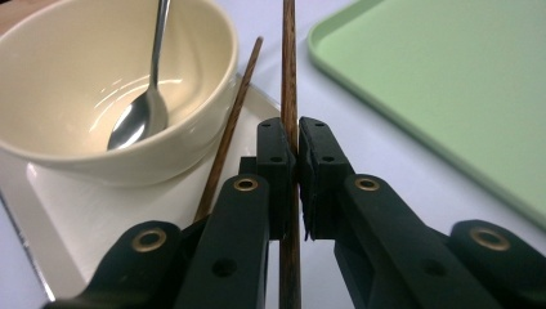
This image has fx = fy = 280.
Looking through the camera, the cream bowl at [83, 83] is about 179 millimeters away.
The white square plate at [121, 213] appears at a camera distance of 162 millimeters.
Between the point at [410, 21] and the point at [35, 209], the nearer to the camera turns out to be the point at [35, 209].
